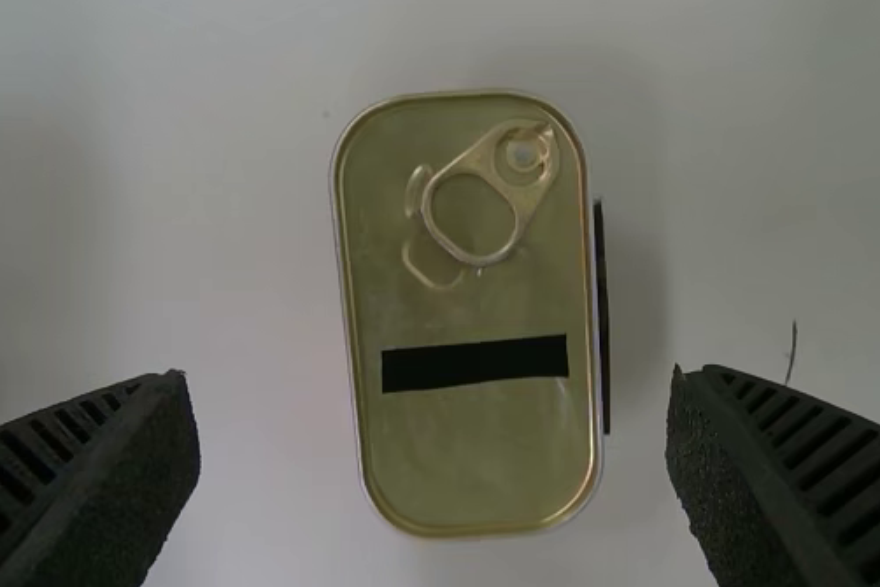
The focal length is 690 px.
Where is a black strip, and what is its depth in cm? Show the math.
Location: (435, 367)
Opposite edges: (383, 372), (566, 355)
Apparent size = √((566 - 383)² + (372 - 355)²) = 184 px
Real size ≈ 4.3 cm
Depth = focal length · real size / apparent size = 690 · 4.3 / 184 = 16.1 cm
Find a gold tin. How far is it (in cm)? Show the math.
Location: (458, 188)
Opposite edges: (452, 94), (491, 533)
Apparent size = √((491 - 452)² + (533 - 94)²) = 441 px
Real size ≈ 10.1 cm
Depth = focal length · real size / apparent size = 690 · 10.1 / 441 = 15.8 cm
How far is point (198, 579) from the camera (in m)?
0.215
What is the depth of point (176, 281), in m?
0.199
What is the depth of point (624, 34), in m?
0.190
